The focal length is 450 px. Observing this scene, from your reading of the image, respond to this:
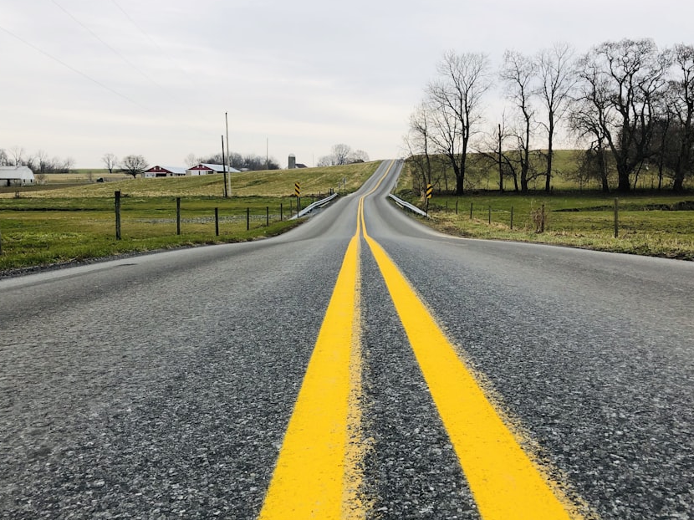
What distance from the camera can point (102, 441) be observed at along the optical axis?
1.29 m

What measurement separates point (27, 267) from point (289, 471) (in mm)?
6719

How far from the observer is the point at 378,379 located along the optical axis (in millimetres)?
1762

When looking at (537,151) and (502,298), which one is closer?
(502,298)

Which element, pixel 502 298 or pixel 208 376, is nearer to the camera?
pixel 208 376

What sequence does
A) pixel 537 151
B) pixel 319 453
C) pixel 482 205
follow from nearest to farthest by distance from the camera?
pixel 319 453
pixel 482 205
pixel 537 151

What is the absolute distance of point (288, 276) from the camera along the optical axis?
16.0 ft

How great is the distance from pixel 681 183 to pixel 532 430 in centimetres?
5574

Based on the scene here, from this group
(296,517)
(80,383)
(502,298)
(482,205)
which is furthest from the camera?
(482,205)

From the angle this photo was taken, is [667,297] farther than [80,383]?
Yes

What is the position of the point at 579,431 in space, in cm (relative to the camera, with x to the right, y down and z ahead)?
(69, 51, 132)

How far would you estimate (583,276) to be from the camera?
4890 millimetres

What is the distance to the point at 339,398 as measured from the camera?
156 centimetres

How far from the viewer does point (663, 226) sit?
77.0 ft

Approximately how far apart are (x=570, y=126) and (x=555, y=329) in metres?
50.6

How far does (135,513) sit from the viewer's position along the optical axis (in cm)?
96

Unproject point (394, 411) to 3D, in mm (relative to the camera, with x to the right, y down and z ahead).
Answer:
(154, 499, 1456)

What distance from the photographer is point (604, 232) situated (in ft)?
61.0

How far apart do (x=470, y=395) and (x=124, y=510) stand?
3.66ft

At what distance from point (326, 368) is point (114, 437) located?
85 centimetres

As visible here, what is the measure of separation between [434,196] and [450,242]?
44.2m

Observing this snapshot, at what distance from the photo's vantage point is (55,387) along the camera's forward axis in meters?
1.73

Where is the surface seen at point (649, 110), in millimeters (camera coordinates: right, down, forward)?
(29697, -14628, 45079)
